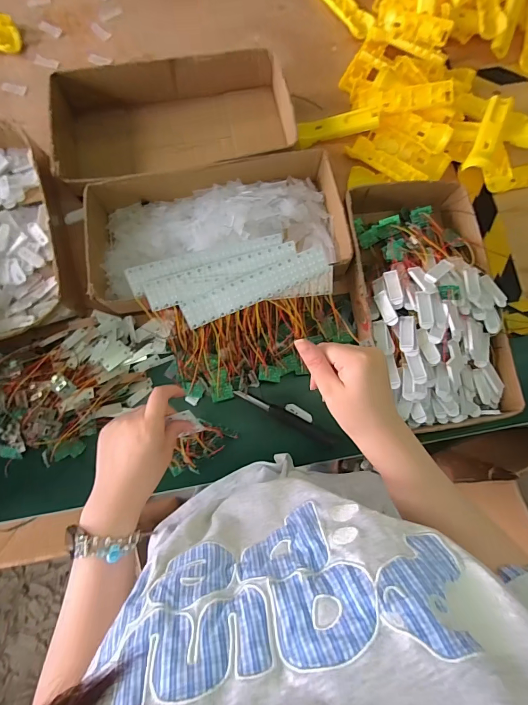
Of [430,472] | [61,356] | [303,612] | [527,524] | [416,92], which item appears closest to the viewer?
[303,612]

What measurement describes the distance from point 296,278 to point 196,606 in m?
0.461

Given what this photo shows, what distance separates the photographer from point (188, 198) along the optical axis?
0.671 m

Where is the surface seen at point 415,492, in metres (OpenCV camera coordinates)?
(0.133, 0.123, 0.324)

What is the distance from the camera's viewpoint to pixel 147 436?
0.350 m

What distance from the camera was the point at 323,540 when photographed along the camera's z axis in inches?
9.67

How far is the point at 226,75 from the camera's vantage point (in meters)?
0.704

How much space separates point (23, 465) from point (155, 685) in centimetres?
54.7

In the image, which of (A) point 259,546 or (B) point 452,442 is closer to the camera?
(A) point 259,546

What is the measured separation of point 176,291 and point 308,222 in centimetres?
27.1

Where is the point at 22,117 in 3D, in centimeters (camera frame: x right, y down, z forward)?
(-46.0, -44.8, 70.4)

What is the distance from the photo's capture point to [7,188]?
666 mm

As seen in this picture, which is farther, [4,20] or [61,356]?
[4,20]

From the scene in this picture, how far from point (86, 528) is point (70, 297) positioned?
40.0 cm

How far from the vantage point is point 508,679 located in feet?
0.538

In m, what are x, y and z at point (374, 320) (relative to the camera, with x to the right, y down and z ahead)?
(0.178, -0.051, 0.596)

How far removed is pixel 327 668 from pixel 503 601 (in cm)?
10.2

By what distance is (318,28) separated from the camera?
2.581 feet

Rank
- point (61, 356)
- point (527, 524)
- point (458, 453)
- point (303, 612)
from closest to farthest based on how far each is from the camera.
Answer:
point (303, 612) < point (61, 356) < point (527, 524) < point (458, 453)

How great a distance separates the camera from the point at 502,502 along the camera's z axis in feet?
2.849

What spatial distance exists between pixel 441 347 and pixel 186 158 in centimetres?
57.5

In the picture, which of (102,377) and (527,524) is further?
(527,524)

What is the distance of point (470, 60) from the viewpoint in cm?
79.6
